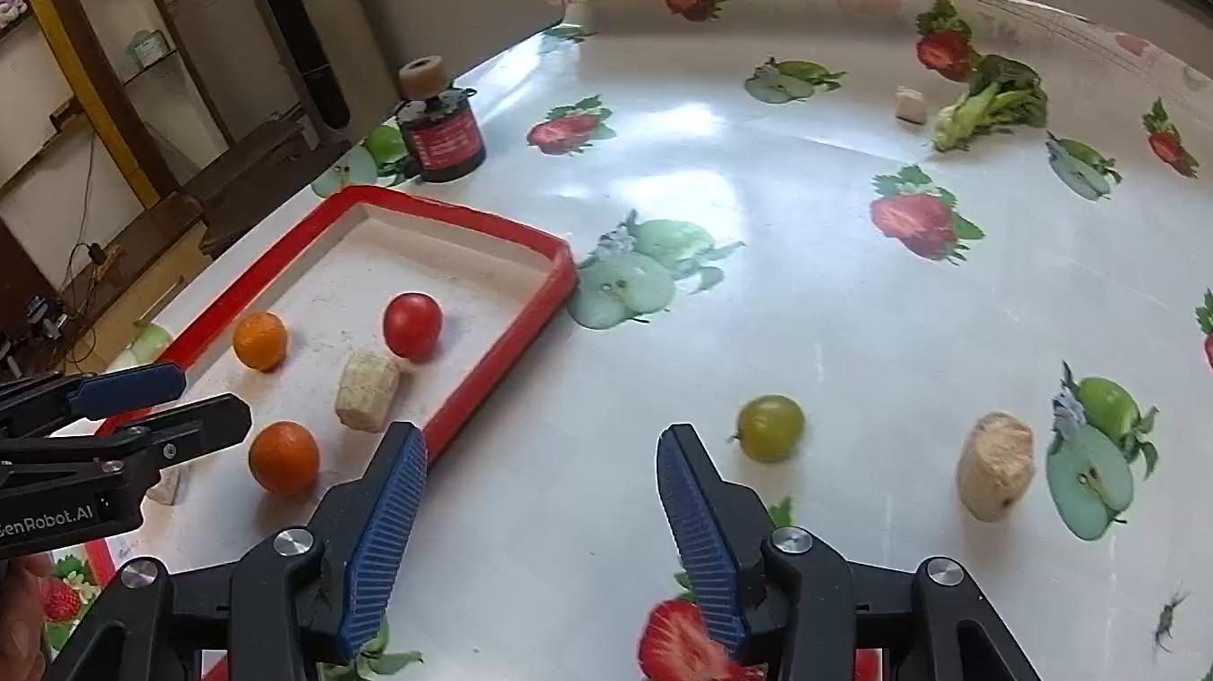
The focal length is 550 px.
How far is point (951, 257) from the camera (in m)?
0.241
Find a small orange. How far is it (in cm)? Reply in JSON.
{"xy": [282, 454], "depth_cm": 22.6}
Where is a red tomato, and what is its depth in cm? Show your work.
Pixel: (411, 317)
Opposite edges: (401, 356), (420, 293)
Size in the image = √((420 − 401)² + (356 − 293)²) = 66 px
Real size ≈ 3.4 cm
Distance from the camera = focal length × real size / size in the image = 550 × 3.4 / 66 = 28.3 cm
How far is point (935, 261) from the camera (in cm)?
24.4
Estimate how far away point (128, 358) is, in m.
0.330
